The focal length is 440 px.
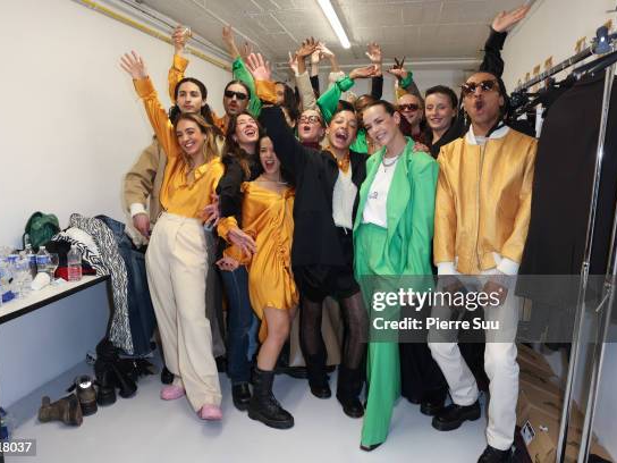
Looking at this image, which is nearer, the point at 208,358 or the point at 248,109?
the point at 208,358

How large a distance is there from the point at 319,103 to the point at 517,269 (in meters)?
1.43

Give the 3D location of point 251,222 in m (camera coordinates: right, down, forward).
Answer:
(-0.31, -0.05, 2.39)

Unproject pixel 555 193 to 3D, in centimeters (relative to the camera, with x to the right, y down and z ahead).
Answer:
(96, -15, 175)

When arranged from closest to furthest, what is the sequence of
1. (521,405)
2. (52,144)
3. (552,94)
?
(552,94) < (521,405) < (52,144)

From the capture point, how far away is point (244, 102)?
2893 mm

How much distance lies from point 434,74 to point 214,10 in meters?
5.02

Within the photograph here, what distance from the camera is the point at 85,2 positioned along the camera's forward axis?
3.24 m

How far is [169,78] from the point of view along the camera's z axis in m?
3.01

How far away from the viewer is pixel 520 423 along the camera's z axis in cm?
226

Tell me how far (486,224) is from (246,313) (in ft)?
4.50

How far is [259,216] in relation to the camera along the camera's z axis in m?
2.37

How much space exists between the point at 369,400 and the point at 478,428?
0.70m

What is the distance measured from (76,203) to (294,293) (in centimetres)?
184

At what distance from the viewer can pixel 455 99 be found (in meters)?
2.77

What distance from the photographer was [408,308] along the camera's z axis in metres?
2.18

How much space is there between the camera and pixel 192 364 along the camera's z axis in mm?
2400

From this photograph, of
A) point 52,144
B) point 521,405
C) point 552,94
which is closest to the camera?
point 552,94

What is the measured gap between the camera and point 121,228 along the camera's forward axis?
2967mm

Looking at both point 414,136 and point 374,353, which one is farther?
point 414,136

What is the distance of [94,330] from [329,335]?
180 cm

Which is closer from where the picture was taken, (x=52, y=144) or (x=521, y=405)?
(x=521, y=405)

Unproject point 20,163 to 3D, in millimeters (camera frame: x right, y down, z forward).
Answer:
(-1740, -408, 2642)
